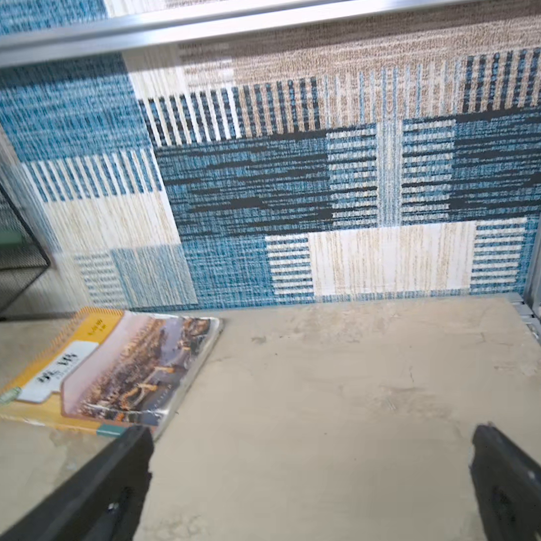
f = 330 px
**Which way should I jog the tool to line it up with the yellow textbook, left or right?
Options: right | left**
left

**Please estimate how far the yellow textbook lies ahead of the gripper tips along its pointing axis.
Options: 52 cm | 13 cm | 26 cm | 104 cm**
26 cm

